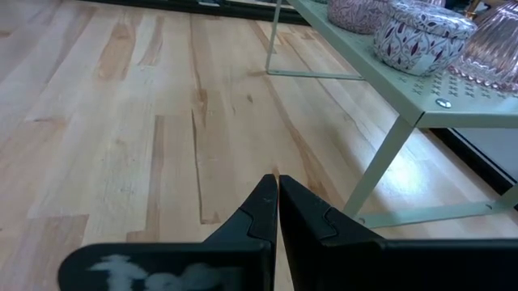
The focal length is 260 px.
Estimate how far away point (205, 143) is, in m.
0.298
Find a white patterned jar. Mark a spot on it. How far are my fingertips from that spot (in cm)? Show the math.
Where the fingertips would meet: at (283, 189), depth ≈ 10.9 cm
White patterned jar: at (423, 33), depth ≈ 17.1 cm
Ahead = object depth - fingertip depth = 17.1 - 10.9 = 6.2 cm
Right of the fingertips ≈ 9.9 cm
Down from the fingertips ≈ -9.1 cm
Distance = sqrt(ahead^2 + right^2 + down^2) = sqrt(6.2^2 + 9.9^2 + (-9.1)^2) = 14.8 cm
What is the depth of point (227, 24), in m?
0.602
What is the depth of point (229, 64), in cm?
45.5
